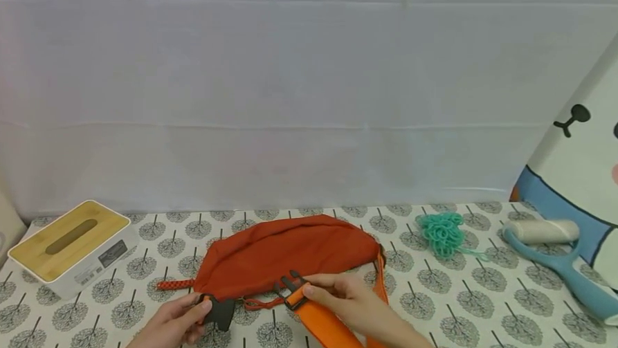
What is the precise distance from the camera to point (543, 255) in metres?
0.615

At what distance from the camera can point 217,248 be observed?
20.36 inches

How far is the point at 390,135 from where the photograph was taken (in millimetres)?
599

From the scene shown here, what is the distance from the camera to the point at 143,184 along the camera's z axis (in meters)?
0.575

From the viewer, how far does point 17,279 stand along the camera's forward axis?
471mm

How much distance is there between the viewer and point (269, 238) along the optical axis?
547mm

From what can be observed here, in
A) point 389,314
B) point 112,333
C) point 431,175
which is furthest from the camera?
point 431,175

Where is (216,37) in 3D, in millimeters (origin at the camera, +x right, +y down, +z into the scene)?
(-124, -201, 439)

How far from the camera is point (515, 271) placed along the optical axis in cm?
59.1

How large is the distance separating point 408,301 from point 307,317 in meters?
0.207

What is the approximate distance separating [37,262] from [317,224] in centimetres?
45.0

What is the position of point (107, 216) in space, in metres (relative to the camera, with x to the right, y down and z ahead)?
(-0.343, 0.079, 0.518)

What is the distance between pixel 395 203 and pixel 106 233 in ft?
1.779

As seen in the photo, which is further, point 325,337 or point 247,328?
point 247,328

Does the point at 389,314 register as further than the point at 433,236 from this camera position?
No

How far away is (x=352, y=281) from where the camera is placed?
393mm

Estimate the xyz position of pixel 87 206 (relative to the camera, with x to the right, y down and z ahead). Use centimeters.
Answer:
(-39.3, 6.3, 53.4)

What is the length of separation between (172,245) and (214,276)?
0.137 metres

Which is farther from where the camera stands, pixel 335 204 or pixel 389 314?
pixel 335 204

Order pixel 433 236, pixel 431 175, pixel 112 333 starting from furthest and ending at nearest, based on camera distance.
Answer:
pixel 431 175 > pixel 433 236 > pixel 112 333

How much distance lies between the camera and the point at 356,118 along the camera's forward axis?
1.849 ft

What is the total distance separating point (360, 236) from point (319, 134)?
20.2cm

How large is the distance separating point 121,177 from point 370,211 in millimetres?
482
